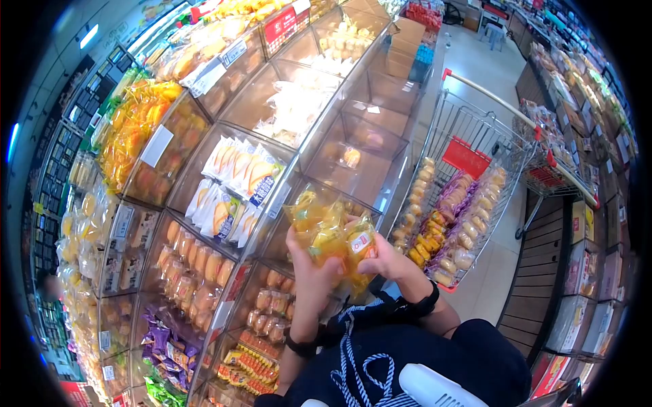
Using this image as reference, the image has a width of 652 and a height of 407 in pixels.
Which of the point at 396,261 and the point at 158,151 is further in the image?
the point at 158,151

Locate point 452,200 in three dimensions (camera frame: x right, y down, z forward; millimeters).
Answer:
(563, -33, 800)

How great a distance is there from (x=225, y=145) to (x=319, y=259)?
489mm

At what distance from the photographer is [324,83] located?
789 mm

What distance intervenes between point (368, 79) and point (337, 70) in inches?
6.94

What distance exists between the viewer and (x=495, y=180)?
682 mm

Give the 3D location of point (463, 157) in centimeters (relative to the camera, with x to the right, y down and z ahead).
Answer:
(65.5, -23.9, 81.0)

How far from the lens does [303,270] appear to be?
289 mm

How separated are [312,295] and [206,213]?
39.5 cm

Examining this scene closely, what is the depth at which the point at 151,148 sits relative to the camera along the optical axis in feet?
1.13

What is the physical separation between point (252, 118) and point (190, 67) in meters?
0.32

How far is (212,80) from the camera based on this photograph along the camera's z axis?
1.332 ft

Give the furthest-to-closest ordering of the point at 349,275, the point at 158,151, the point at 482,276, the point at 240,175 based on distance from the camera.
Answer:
the point at 482,276 → the point at 240,175 → the point at 158,151 → the point at 349,275

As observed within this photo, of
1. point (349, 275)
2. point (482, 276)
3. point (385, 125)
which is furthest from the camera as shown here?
point (482, 276)

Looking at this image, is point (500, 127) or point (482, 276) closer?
point (500, 127)

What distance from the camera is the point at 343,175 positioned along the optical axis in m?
0.91

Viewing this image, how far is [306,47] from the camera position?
29.24 inches

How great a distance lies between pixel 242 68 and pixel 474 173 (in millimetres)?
1065

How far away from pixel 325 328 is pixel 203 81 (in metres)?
0.62

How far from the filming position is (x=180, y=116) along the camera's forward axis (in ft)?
1.42

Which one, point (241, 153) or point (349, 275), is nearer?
point (349, 275)

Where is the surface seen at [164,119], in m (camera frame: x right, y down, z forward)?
(-0.382, -0.213, 0.354)

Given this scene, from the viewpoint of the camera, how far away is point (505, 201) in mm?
634
